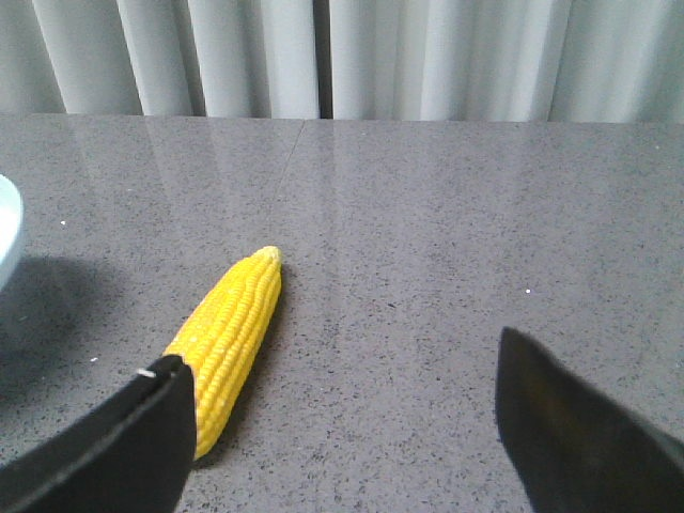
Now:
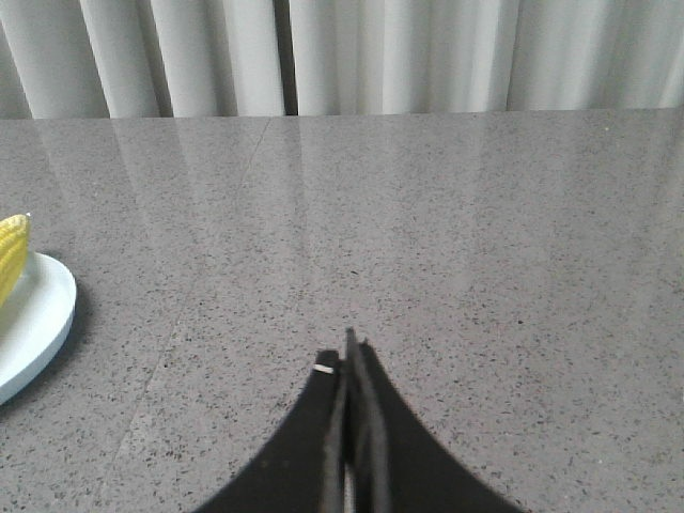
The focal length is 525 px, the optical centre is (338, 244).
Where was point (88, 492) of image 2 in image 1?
out of view
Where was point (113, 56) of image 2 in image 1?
[148, 53]
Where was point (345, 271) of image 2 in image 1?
[382, 304]
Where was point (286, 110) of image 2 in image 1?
[321, 113]
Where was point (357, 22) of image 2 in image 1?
[398, 25]
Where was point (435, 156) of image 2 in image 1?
[475, 172]
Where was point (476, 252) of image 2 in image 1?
[518, 288]
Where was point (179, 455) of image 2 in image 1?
[215, 508]
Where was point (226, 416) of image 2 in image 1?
[261, 466]
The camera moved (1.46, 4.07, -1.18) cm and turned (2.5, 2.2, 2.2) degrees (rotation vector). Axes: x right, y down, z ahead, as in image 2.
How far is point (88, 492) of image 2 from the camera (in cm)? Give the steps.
In image 1: out of view, so can't triangulate
Depth by eye ≈ 26.4 cm
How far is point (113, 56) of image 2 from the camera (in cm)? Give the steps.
In image 1: (148, 53)
Lens distortion: small
Without the rotation = (148, 53) rotated by (-2.5, -2.2, -2.2) degrees = (121, 84)
Disparity in y = 84 - 56 = 28 px
Pixels from centre = 84 - 244 = -160 px
Depth = (focal length * move down - pixels from centre * move ahead) / disparity = (525 * 4.07 - (-160) * (-1.18)) / 28 = (2136.75 - 188.8) / 28 = 1947.95 / 28 = 69.6 cm
